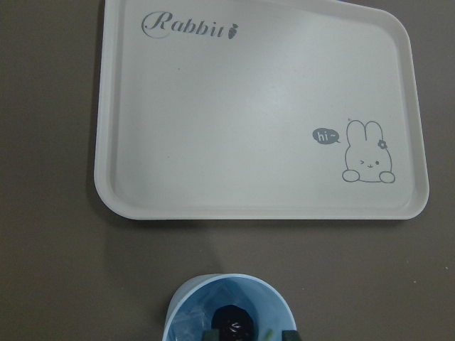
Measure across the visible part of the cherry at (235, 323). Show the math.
Actual span ≈ 3.0 cm
Edge pixels: (212, 323), (253, 323)
Span in pixels = 253 - 212 = 41 px
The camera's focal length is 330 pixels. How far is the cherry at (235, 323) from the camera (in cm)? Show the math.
Distance from the camera = focal length * actual span / span in pixels = 330 * 3.0 / 41 = 24.1 cm
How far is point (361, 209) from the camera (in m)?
0.311
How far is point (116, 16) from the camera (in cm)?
27.9
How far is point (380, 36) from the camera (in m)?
0.358
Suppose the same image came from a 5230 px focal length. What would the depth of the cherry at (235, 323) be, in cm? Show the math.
Distance from the camera = focal length * actual span / span in pixels = 5230 * 3.0 / 41 = 382.7 cm
